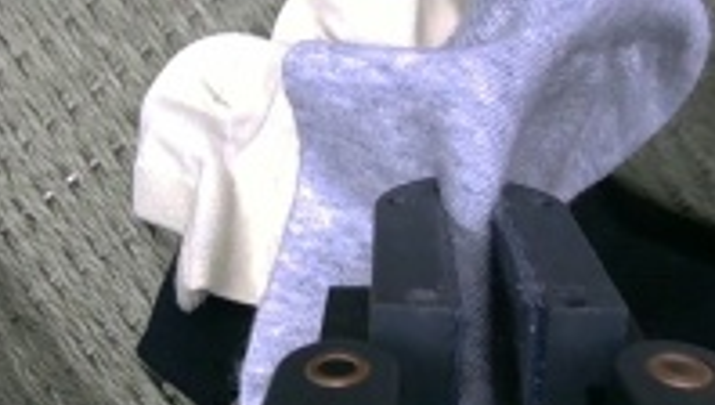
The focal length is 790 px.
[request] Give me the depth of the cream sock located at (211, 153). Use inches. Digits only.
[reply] 9.4
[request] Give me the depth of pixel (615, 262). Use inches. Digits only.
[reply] 8.9
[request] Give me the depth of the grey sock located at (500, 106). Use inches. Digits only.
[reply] 3.9
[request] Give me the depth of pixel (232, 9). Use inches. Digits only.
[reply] 10.7
